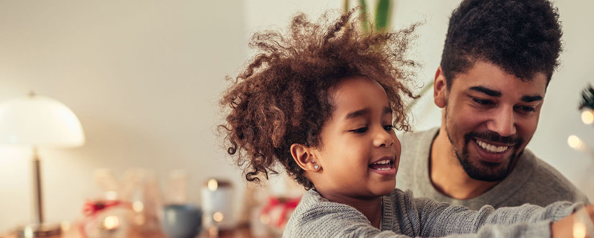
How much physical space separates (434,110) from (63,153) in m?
1.93

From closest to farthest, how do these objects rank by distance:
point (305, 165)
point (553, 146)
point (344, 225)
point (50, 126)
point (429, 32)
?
point (344, 225) < point (305, 165) < point (553, 146) < point (429, 32) < point (50, 126)

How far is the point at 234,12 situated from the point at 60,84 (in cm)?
87

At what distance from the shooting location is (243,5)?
2917mm

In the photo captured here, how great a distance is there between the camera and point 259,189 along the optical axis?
7.83 ft

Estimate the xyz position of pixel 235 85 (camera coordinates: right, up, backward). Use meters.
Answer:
(-0.11, 0.06, -1.09)

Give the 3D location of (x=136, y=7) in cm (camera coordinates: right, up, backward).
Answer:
(-75, 52, -285)

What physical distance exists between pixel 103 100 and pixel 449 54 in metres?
2.09

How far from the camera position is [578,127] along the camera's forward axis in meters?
0.89

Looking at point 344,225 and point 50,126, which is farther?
point 50,126

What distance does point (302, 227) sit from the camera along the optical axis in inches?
34.0

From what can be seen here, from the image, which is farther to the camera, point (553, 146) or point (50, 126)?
point (50, 126)

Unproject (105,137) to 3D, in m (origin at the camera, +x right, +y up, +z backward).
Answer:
(-0.89, -0.08, -2.85)

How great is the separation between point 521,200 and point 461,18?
0.34m

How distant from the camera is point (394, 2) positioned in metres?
2.35

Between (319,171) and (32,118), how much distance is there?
183 cm

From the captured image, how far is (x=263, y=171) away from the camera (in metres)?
1.10

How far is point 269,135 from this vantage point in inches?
40.3

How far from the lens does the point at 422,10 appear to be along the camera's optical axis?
84.1 inches

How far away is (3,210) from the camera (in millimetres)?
2800

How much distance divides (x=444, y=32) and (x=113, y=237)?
1462 millimetres

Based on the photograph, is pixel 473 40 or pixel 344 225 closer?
pixel 344 225

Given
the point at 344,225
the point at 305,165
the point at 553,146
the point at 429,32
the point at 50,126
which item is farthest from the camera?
the point at 50,126
